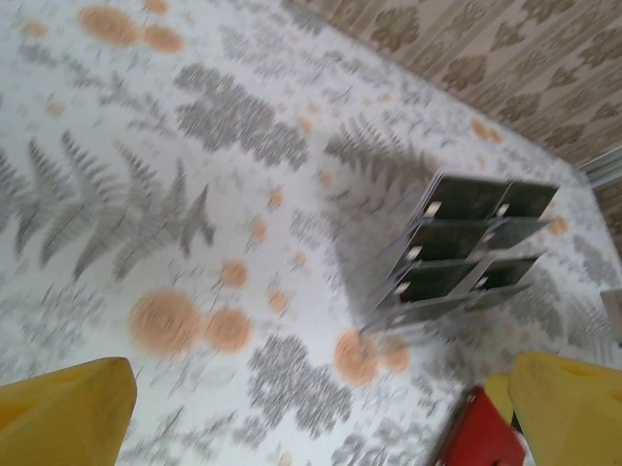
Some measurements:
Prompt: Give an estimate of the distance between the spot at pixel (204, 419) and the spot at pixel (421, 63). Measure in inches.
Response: 21.4

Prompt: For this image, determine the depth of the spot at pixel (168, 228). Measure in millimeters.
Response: 258

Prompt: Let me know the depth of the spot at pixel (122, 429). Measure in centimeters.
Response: 9.0

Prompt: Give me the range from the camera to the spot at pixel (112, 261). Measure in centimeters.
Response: 23.1

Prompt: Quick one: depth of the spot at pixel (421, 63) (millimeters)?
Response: 559

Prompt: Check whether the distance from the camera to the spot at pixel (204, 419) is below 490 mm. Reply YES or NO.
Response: YES

